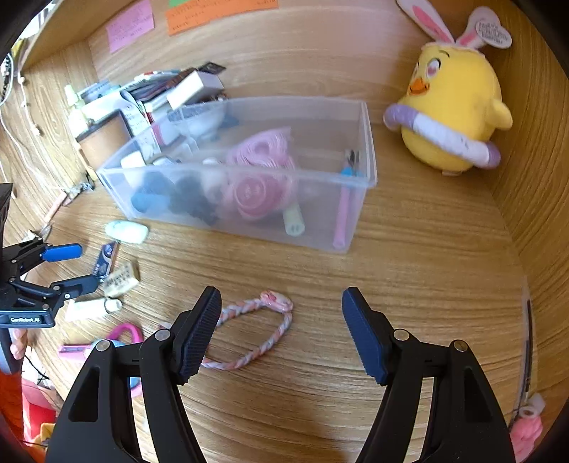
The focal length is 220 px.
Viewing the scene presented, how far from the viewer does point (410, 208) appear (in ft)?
0.623

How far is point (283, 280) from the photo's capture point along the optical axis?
0.522ft

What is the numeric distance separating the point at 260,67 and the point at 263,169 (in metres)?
0.292

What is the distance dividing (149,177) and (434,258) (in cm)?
24.6

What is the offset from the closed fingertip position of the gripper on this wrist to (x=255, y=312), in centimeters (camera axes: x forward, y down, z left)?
(1.6, 1.6, 1.8)

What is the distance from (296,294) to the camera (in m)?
0.151

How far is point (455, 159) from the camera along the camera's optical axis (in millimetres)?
168

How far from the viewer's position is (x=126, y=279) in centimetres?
15.8

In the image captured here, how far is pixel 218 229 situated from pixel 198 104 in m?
0.191

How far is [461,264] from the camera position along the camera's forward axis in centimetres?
14.3

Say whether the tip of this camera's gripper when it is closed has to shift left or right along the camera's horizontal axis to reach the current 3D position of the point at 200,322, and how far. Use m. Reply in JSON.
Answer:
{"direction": "left", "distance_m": 0.033}

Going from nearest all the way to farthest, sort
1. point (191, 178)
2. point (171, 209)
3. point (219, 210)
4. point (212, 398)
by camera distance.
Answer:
point (212, 398), point (191, 178), point (219, 210), point (171, 209)

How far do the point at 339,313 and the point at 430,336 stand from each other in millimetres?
70

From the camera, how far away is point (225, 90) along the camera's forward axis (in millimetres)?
328

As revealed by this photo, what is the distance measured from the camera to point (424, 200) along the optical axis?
0.195 m

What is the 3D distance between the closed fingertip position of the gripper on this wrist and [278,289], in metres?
0.026

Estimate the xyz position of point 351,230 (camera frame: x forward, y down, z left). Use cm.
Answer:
(14.3, -0.4, -4.8)

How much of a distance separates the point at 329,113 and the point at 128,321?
291 mm

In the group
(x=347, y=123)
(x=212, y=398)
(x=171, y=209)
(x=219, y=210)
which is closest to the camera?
(x=212, y=398)

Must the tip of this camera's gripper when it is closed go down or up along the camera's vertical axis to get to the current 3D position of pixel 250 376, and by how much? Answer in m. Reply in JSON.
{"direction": "down", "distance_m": 0.050}

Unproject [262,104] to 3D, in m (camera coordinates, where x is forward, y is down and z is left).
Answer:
(0.231, -0.160, 0.022)

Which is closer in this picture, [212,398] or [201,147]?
[212,398]

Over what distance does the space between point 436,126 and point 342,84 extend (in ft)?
0.638

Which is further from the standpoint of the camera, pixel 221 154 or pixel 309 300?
pixel 221 154

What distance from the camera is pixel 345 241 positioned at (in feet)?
0.509

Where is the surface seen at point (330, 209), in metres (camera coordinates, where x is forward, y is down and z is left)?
(0.133, -0.017, -0.031)
